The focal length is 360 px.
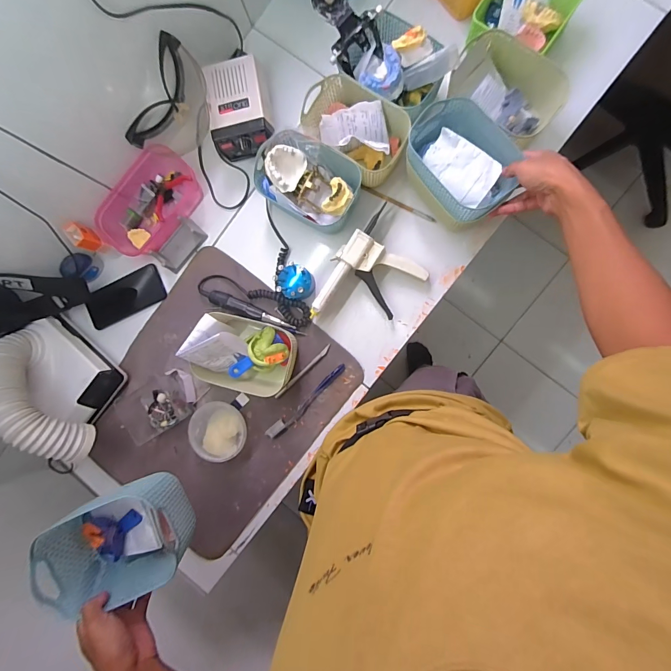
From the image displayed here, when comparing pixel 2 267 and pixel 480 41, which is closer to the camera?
pixel 480 41

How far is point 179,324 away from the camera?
69.4 centimetres

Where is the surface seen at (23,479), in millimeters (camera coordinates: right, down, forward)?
(-672, 311, 770)

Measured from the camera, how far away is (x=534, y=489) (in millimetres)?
233

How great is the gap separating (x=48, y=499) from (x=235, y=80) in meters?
0.92

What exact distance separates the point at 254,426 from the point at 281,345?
169 mm

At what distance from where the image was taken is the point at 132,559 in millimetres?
498

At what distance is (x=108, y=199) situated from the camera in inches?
25.25

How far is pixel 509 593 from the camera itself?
0.597 feet

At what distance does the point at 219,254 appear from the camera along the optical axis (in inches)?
27.00

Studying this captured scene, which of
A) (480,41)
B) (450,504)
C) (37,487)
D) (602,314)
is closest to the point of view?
(450,504)

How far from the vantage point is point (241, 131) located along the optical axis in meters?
0.60

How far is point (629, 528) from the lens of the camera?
0.600ft

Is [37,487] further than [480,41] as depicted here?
Yes

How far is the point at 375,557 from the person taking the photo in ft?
0.78

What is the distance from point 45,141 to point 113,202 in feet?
0.42

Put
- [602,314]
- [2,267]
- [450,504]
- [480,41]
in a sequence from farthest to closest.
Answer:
[2,267] → [480,41] → [602,314] → [450,504]

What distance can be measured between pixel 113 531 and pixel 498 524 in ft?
1.61

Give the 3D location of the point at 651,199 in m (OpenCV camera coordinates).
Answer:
(1.092, -0.468, 1.229)

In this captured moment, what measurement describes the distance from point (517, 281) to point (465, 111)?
2.961 ft

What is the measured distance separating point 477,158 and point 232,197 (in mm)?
432

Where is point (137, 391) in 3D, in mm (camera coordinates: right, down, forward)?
(-378, 108, 683)

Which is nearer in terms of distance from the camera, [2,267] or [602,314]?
[602,314]
